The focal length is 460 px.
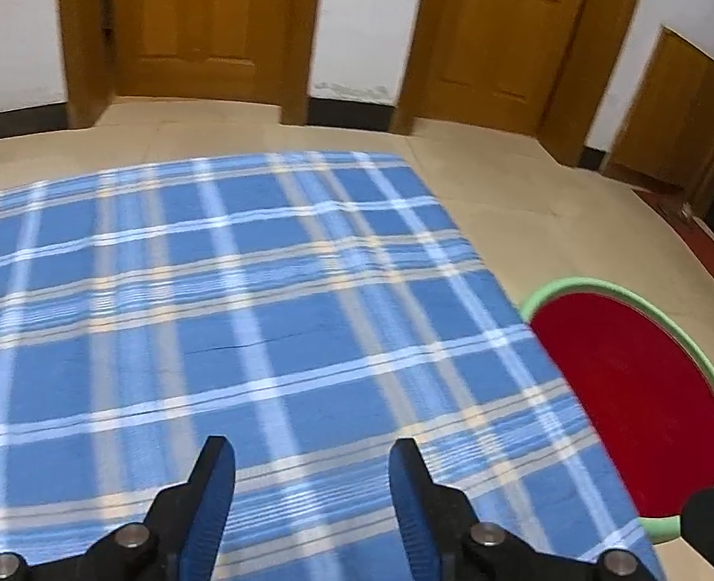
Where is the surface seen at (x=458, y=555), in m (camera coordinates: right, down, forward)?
(0.020, 0.047, 0.071)

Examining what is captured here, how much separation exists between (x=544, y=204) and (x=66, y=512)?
70.50 inches

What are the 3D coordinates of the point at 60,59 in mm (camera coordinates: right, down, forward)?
(-1116, -939, 1324)

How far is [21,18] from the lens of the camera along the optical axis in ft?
3.742

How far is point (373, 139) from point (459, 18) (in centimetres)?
70.7

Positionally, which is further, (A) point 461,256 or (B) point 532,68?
(B) point 532,68

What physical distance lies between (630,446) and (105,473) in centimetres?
51.7

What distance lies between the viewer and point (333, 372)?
24.6cm

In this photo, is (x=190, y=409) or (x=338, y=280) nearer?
(x=190, y=409)

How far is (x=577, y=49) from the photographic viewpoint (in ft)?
5.913

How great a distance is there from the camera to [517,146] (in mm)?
2044

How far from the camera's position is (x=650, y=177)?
2117 millimetres

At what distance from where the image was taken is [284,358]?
24.7cm

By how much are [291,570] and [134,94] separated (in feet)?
7.046

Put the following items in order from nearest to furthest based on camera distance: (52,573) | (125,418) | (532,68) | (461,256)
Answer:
(52,573)
(125,418)
(461,256)
(532,68)

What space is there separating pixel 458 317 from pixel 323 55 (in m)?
1.564

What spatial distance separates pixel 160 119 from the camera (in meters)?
1.649

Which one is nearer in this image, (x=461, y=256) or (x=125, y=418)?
(x=125, y=418)

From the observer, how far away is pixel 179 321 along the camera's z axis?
0.252m

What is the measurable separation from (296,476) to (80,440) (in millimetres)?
111

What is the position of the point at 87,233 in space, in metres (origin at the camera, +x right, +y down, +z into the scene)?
(-0.199, -0.046, 0.294)

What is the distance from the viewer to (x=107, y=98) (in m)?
1.680

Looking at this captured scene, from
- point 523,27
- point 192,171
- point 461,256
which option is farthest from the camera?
point 523,27
